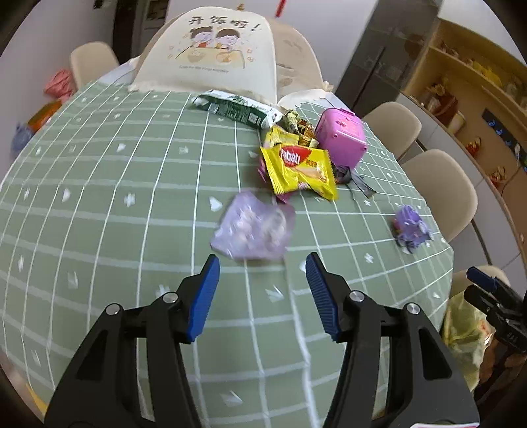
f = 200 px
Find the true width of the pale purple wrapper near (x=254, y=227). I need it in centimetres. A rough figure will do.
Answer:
Approximately 8 cm.
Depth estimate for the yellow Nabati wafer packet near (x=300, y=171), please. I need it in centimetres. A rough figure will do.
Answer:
Roughly 25 cm from the viewpoint.
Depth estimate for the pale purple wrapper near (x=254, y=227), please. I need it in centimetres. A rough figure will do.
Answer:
Approximately 21 cm.
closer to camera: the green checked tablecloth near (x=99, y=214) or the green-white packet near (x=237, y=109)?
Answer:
I'd say the green checked tablecloth.
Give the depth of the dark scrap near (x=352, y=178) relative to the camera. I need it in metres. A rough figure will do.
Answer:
It's roughly 0.30 m from the lens.
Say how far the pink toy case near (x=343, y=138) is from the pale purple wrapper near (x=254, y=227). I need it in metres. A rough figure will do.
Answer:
That's roughly 0.20 m.
